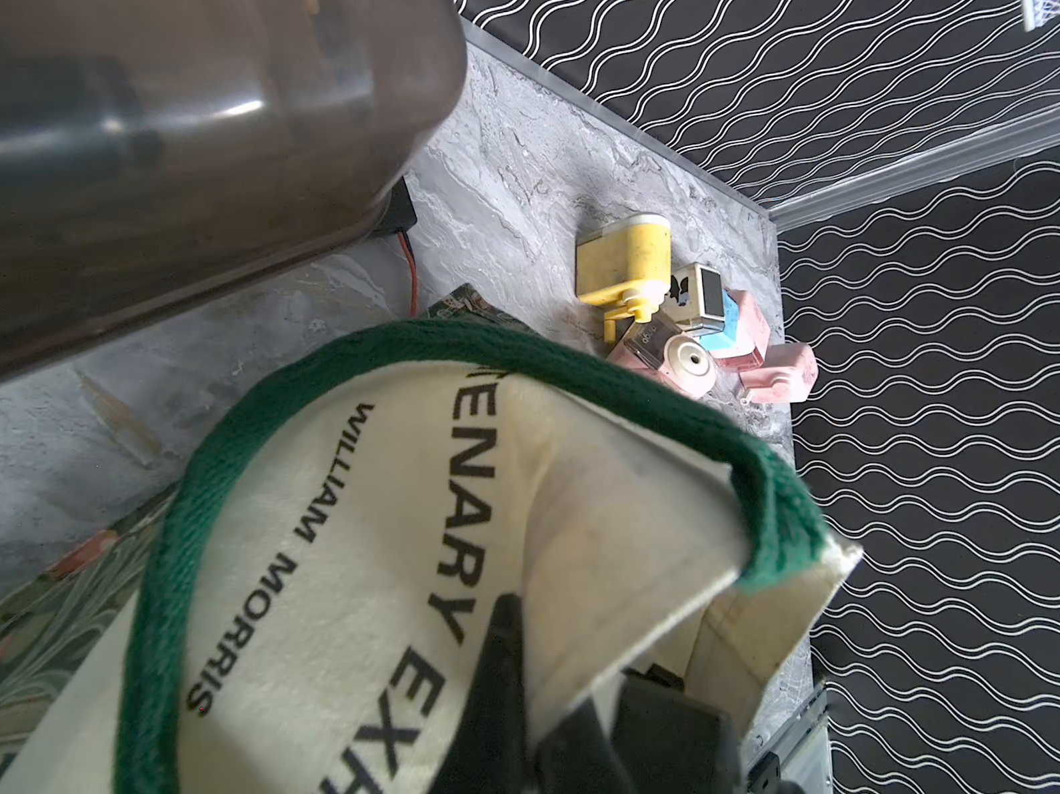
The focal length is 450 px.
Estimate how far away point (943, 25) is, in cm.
42.6
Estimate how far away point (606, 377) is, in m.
0.116
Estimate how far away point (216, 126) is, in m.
0.076
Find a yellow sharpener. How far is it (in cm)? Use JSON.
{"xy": [622, 254], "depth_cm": 39.7}
